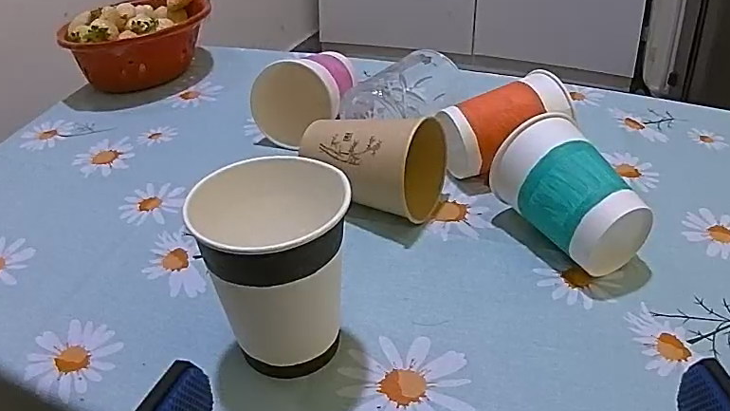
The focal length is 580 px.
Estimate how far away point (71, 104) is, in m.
0.544
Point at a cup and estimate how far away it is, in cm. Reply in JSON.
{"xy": [265, 221], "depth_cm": 27.1}
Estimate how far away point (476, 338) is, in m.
0.307
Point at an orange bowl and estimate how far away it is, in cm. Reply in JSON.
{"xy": [139, 63], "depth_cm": 53.7}
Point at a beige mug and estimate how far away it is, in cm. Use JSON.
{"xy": [392, 161], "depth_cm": 35.6}
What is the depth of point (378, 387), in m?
0.276
